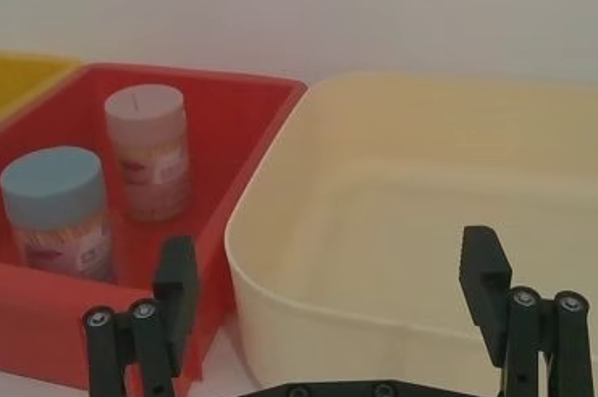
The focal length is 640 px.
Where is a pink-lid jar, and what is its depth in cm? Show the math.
Pixel: (146, 118)
Edges: (142, 86), (158, 220)
Size in pixels = √((158 − 142)² + (220 − 86)²) = 135 px
Actual size ≈ 8.8 cm
Depth = focal length × actual size / size in pixels = 640 × 8.8 / 135 = 41.7 cm
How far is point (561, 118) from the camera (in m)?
0.449
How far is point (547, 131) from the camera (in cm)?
45.4
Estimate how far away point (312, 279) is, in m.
0.382
